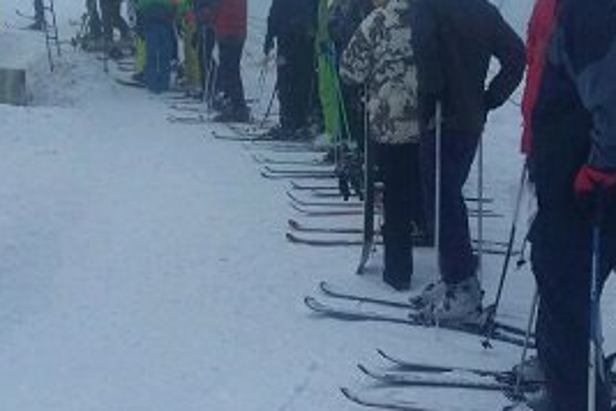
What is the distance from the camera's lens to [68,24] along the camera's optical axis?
2736 centimetres

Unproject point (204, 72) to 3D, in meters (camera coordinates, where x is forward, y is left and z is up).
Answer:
(17.93, 1.59, 2.04)

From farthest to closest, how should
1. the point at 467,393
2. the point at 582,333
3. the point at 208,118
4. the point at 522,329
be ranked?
the point at 208,118 → the point at 522,329 → the point at 467,393 → the point at 582,333

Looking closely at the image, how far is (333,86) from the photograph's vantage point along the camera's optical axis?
11.6m

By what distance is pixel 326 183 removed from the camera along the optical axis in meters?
11.3

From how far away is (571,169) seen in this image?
3962 mm

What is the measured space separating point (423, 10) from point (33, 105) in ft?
37.2

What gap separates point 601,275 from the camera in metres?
4.17

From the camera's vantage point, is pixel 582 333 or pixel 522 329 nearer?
pixel 582 333

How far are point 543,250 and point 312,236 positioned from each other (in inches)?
200

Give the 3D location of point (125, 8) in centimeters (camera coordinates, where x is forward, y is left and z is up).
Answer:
(2287, 359, 389)

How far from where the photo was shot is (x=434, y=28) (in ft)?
22.0

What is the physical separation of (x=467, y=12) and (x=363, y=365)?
218 cm

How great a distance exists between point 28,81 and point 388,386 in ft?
46.4

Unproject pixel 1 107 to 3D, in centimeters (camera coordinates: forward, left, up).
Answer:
(1475, 393, 125)

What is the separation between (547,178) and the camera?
4.02m

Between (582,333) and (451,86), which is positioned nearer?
(582,333)

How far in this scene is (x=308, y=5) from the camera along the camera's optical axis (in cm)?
1262

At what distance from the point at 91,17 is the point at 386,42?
642 inches

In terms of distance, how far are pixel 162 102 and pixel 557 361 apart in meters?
14.3

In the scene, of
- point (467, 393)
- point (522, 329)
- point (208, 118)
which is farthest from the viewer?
point (208, 118)

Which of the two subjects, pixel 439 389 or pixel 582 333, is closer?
pixel 582 333

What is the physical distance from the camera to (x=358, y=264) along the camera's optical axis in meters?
8.27
